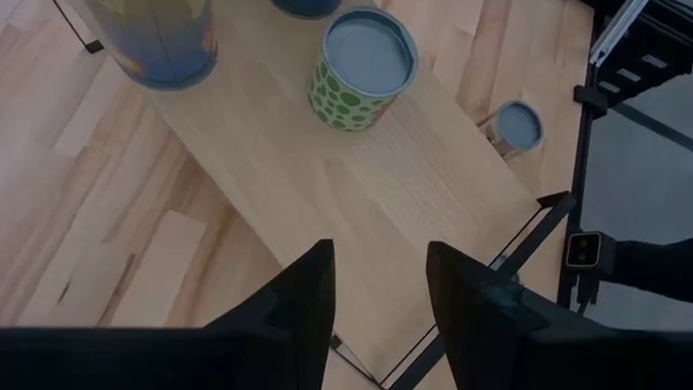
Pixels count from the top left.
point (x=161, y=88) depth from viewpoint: 0.25 m
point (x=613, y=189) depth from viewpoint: 1.66 m
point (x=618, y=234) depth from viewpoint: 1.61 m
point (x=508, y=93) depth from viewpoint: 0.52 m
